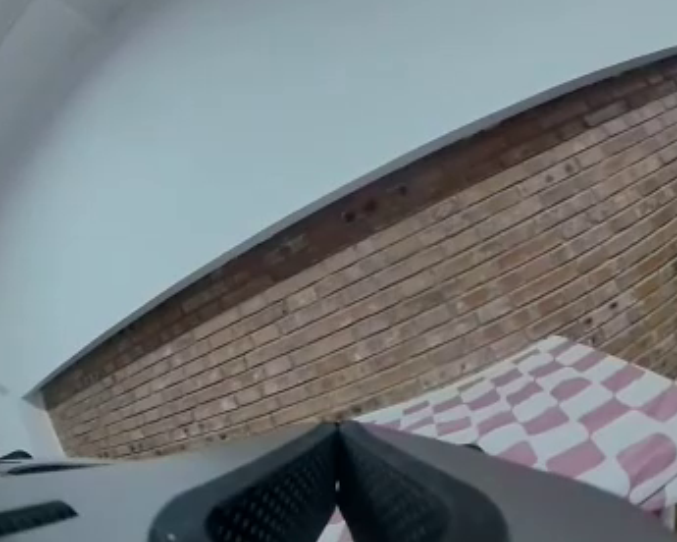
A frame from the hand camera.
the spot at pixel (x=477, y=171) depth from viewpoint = 34 in.
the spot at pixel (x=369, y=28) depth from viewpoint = 32 in.
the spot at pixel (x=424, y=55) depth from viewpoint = 31 in.
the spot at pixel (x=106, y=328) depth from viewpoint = 41 in.
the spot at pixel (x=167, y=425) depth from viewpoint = 44 in.
